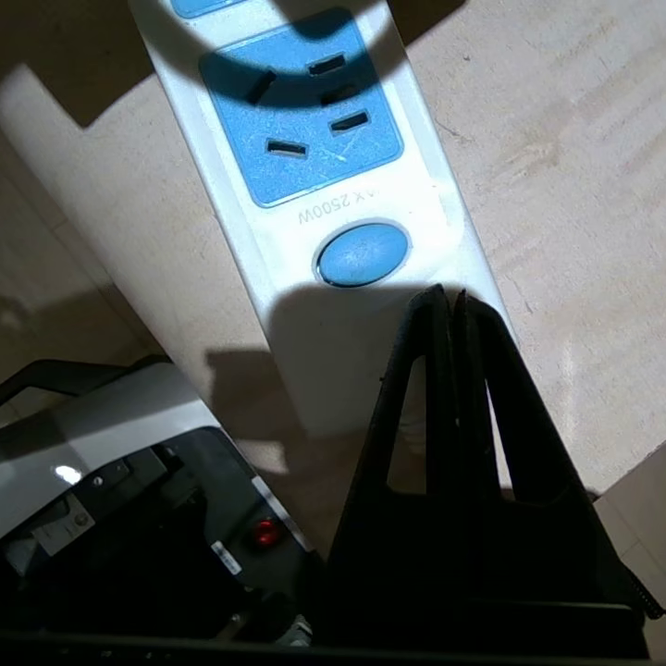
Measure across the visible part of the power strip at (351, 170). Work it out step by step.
True size ≈ 5.1 cm
Opposite edges: (221, 224), (436, 136)
Apparent size = √((436 - 221)² + (224 - 136)²) = 232 px
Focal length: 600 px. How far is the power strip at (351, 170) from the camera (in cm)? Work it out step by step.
Distance = focal length × true size / apparent size = 600 × 5.1 / 232 = 13.2 cm
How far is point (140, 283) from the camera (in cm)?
15.9
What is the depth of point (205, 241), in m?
0.159
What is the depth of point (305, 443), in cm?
16.1
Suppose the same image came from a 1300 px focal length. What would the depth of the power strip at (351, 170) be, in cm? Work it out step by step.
Distance = focal length × true size / apparent size = 1300 × 5.1 / 232 = 28.6 cm
